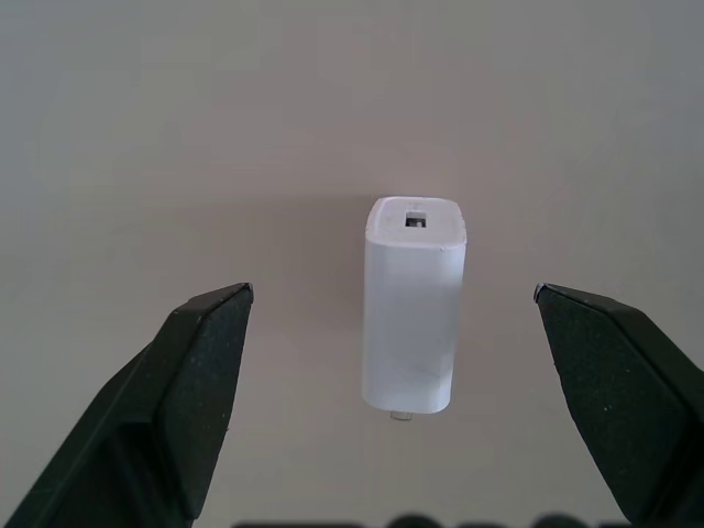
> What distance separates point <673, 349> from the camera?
2.7 inches.
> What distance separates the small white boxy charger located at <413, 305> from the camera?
4.2 inches.
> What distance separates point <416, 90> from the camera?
5.1 inches.
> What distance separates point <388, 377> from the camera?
4.5 inches.
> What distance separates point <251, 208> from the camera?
6.0 inches.
